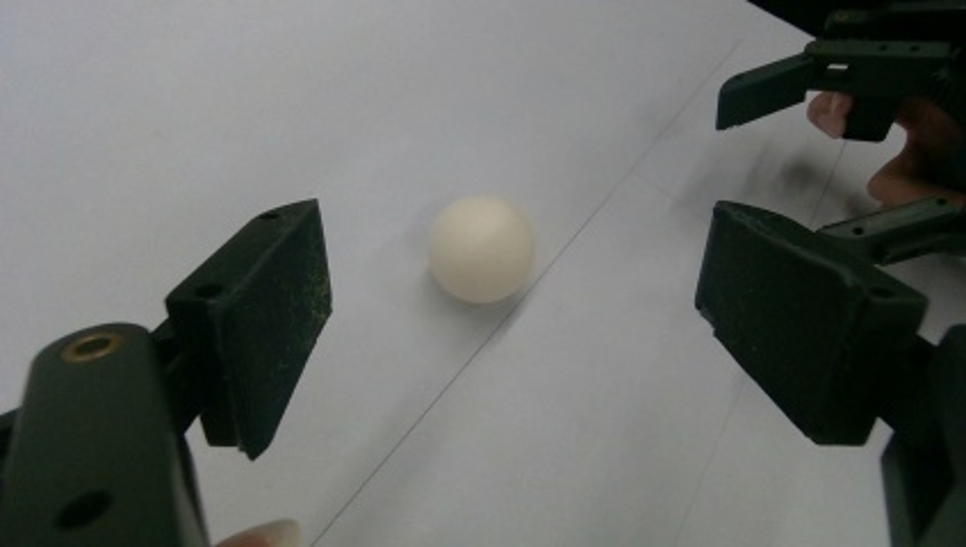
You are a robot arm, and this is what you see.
Q: If I'm looking through this camera, how far away is the smooth off-white ball located at (x=481, y=238)?
A: ~0.168 metres
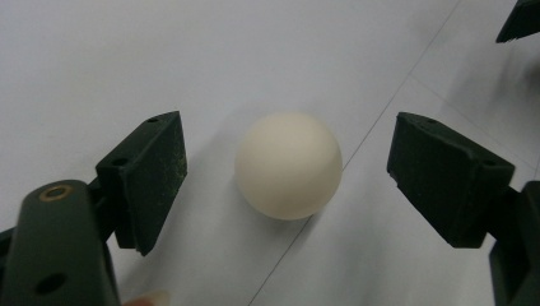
Q: If I'm looking through this camera, how far away is the smooth off-white ball located at (x=287, y=162)?
A: ~0.087 metres
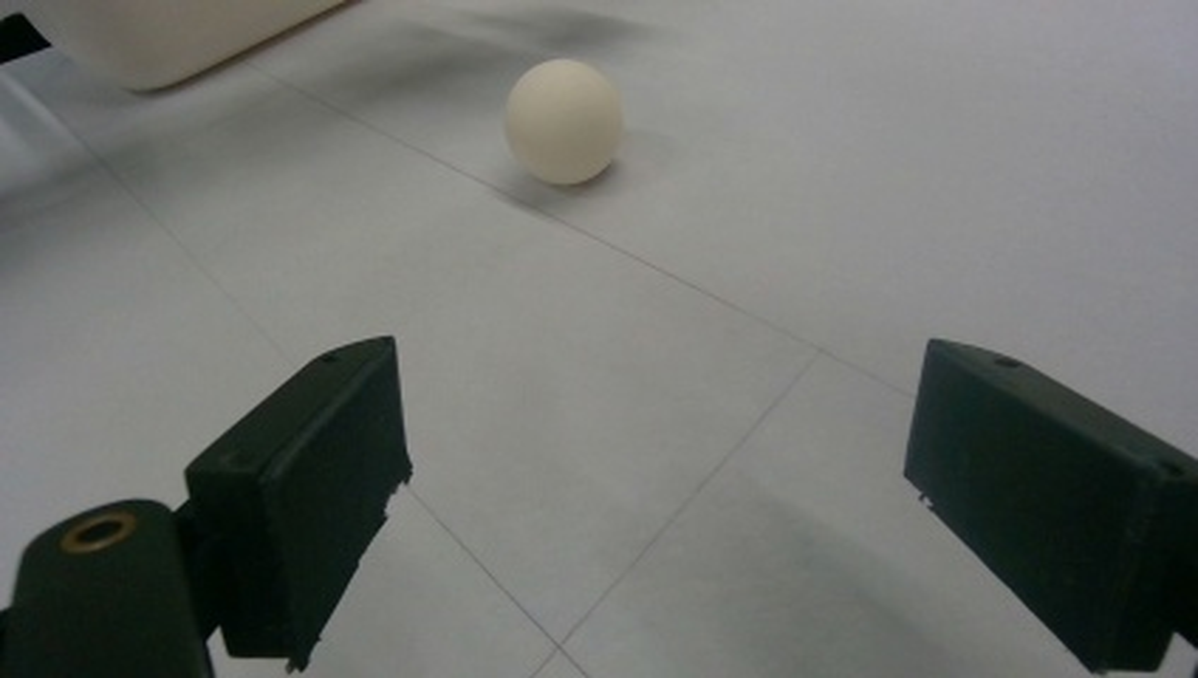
Q: If I'm looking through this camera, how far away is the smooth off-white ball located at (x=563, y=125)?
A: ~0.192 metres
